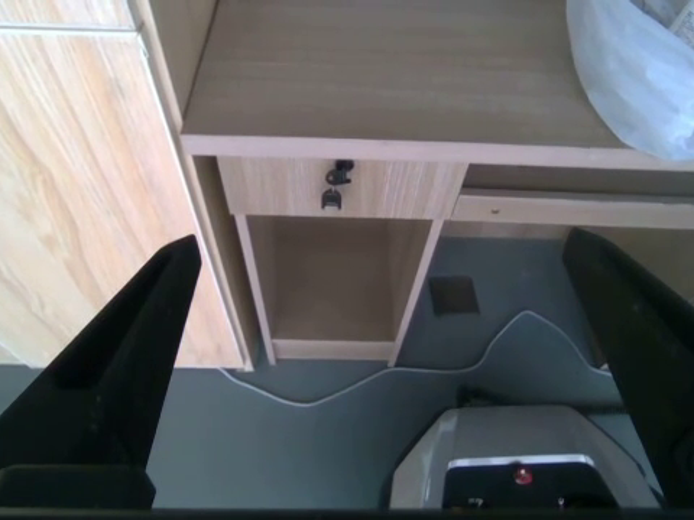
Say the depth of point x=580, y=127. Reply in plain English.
Roughly 54.3cm from the viewpoint.
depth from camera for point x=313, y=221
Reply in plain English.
Close to 116.5cm.
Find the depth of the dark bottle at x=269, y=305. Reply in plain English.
This photo doesn't show any dark bottle.
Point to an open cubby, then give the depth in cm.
x=336, y=289, 107.2cm
